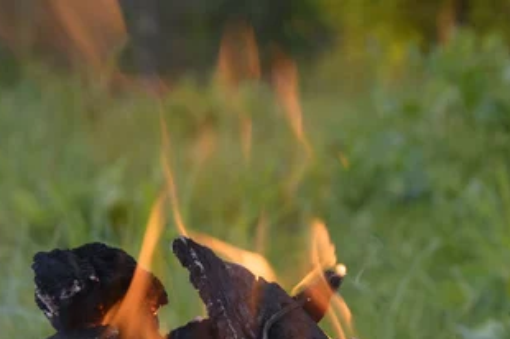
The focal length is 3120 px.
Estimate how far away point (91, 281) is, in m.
2.238
